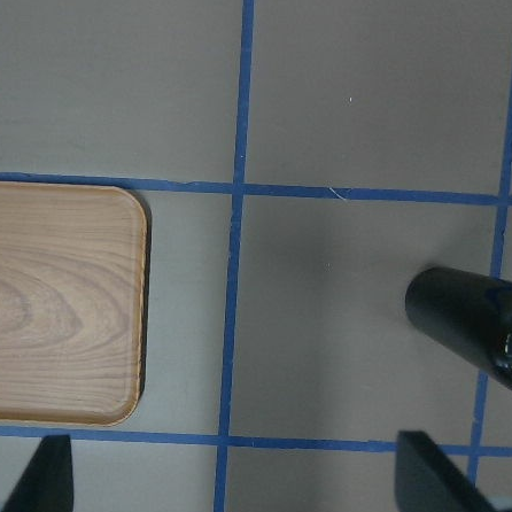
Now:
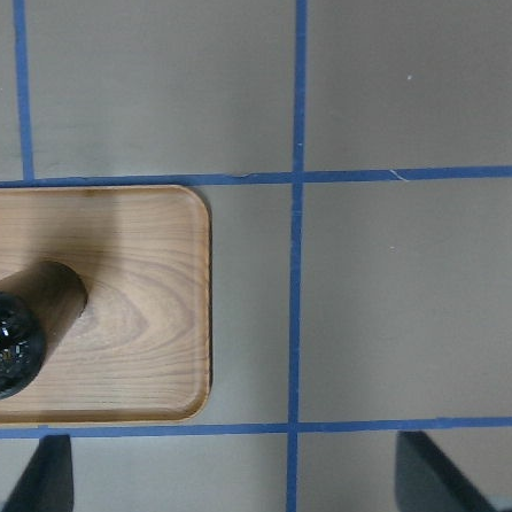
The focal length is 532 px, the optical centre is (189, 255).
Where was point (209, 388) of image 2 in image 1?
[139, 394]
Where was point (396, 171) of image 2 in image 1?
[335, 190]
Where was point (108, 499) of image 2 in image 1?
hidden
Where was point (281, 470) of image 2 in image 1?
[208, 483]
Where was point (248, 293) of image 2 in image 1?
[184, 300]
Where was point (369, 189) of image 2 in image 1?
[308, 205]
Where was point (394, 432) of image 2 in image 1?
[323, 452]
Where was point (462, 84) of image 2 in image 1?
[404, 107]
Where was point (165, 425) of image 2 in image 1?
[93, 429]
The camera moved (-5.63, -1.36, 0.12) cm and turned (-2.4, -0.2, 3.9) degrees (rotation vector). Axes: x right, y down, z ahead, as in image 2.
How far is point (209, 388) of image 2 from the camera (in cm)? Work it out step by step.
Same point in image 1: (139, 394)
Lens distortion: small
With the camera's turn undone = (139, 394) rotated by (2.4, 0.2, -3.9) degrees = (150, 373)
Parallax in x = 150 - 209 = -59 px
Pixels from centre = 150 - 189 = -39 px
Depth = (focal length × move right - pixels from centre × move ahead) / parallax = (532 × (-5.63) - (-39) × 0.12) / (-59) = (-2995.16 - (-4.68)) / (-59) = -2990.48 / (-59) = 50.7 cm
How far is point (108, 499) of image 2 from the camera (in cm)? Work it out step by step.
Same point in image 1: hidden, so can't triangulate
Depth by eye ≈ 53.2 cm
